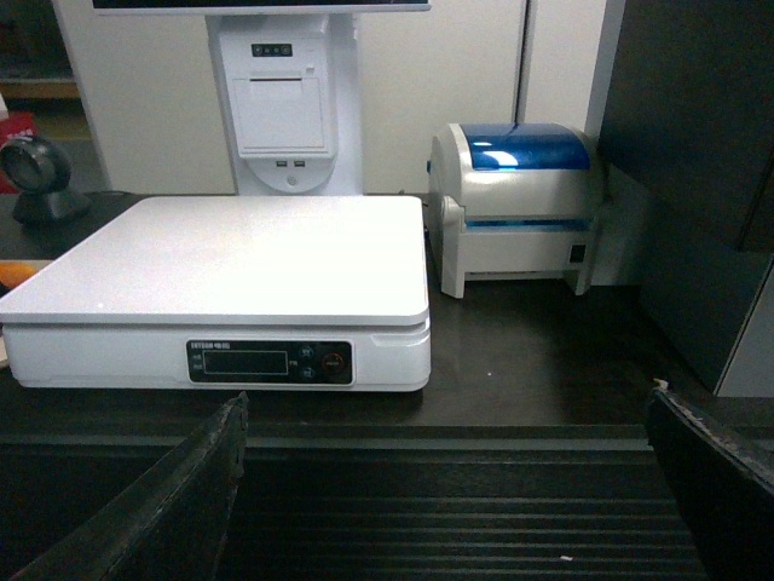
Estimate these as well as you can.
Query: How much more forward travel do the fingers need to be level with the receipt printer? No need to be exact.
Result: 0.42m
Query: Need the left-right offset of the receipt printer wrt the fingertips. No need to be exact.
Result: right by 0.10m
